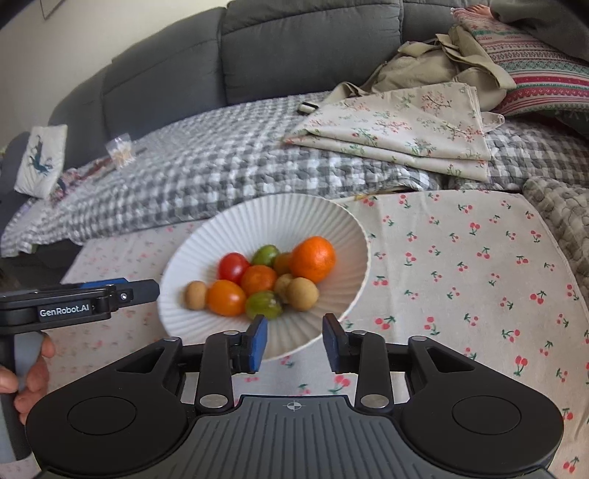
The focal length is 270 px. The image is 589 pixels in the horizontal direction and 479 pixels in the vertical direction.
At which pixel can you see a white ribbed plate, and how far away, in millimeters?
(280, 221), 323 millimeters

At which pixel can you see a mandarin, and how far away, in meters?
[313,259], 0.233 meters

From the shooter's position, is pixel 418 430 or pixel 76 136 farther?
pixel 76 136

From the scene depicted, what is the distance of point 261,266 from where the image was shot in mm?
267

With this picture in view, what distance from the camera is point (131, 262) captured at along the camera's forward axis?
0.388 metres

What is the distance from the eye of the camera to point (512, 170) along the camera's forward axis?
28.8 centimetres

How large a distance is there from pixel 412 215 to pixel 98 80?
1.404 m

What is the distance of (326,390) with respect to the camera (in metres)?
0.197

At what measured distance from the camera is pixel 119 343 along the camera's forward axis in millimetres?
276

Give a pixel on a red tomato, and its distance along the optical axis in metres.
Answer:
(233, 266), 0.271 metres

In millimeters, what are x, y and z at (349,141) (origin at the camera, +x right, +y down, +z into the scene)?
(76, -162, 364)

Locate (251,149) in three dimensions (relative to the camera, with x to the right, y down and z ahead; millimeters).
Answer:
(-73, -174, 429)

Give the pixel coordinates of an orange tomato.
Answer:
(225, 297)

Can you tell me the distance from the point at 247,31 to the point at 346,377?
3.129ft

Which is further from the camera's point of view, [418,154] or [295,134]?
[295,134]

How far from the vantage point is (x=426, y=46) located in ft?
1.559

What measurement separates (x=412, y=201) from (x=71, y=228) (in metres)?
0.709

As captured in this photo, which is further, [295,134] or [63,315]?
[295,134]

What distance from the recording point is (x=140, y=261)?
0.383 metres

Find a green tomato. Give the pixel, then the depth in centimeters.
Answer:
(266,255), 28.3 centimeters

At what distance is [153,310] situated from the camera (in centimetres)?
30.3

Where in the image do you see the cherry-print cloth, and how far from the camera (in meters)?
(460, 258), 0.246 meters

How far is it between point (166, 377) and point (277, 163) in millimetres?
365
